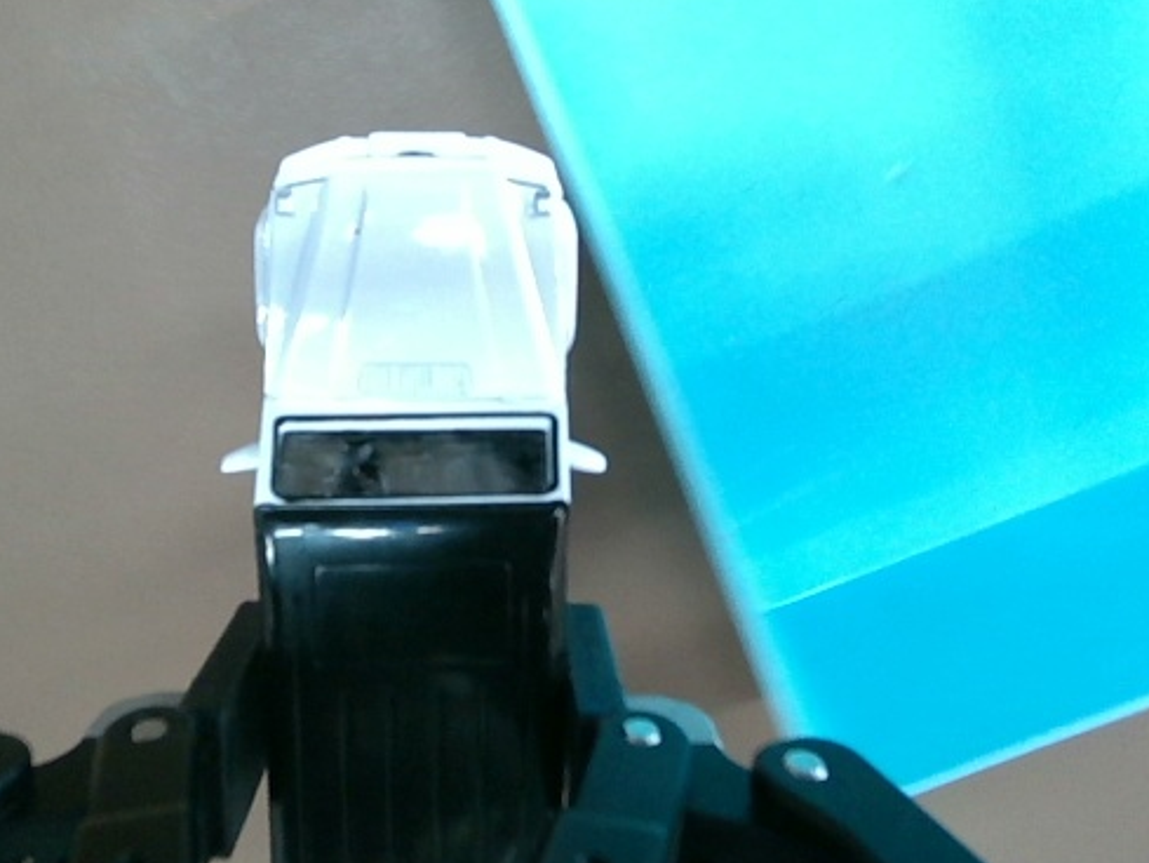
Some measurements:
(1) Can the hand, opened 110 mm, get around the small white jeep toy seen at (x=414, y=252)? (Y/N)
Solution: Y
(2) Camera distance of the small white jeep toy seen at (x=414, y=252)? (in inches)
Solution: Maybe 5.4 in.
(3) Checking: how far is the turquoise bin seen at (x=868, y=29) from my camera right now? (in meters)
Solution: The depth is 0.323 m.
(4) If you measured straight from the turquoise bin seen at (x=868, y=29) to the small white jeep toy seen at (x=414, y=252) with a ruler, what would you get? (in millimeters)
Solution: I get 255 mm.
